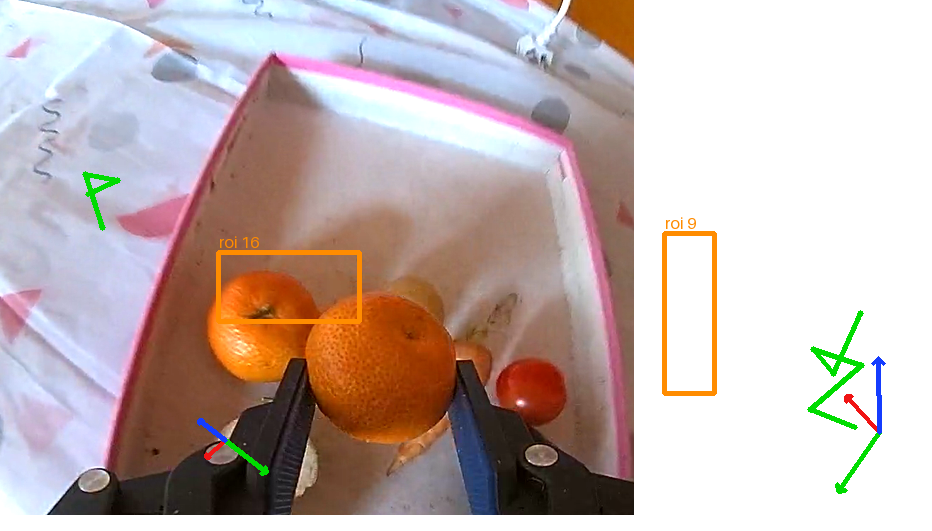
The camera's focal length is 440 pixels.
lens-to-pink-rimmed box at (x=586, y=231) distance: 19 centimetres
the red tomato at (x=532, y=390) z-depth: 15 centimetres
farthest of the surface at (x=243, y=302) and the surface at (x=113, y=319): The surface at (x=113, y=319)
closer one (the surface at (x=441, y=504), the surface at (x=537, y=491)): The surface at (x=537, y=491)
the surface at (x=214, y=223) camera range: 19 centimetres
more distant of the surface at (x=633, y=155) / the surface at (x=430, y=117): The surface at (x=633, y=155)
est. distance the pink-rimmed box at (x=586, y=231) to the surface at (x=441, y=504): 15 centimetres
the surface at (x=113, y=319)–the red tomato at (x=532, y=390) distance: 17 centimetres
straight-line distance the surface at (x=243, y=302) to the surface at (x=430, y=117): 16 centimetres
